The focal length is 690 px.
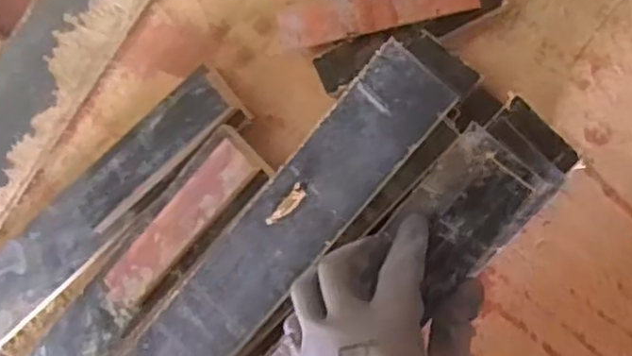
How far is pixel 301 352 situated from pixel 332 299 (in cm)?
4.0

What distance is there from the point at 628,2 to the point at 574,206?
0.551 feet

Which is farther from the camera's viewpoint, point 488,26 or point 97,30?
point 97,30

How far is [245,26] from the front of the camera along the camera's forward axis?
24.31 inches

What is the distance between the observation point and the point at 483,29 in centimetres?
53.5

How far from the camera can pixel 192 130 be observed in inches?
23.40

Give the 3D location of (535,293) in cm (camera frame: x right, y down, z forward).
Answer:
(17.6, 9.3, 53.1)

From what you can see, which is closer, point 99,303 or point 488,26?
point 488,26

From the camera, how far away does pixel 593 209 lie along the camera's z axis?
51.6 cm

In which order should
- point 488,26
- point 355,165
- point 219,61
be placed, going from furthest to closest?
point 219,61, point 488,26, point 355,165

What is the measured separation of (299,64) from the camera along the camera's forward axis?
1.984 ft

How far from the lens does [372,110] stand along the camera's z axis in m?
0.478

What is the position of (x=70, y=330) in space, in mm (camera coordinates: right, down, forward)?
(-214, 137, 673)

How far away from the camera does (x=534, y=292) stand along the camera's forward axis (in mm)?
531

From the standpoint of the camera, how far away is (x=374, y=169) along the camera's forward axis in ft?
1.573

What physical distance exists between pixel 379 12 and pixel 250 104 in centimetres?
14.4

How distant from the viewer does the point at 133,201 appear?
2.068 feet

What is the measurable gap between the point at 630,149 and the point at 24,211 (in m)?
0.550

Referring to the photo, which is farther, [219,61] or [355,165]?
[219,61]

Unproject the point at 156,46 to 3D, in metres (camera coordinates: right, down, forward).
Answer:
(-0.138, -0.118, 0.652)

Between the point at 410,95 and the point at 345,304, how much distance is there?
0.158 m

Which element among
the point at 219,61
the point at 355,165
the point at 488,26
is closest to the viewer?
the point at 355,165

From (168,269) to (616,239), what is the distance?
370mm
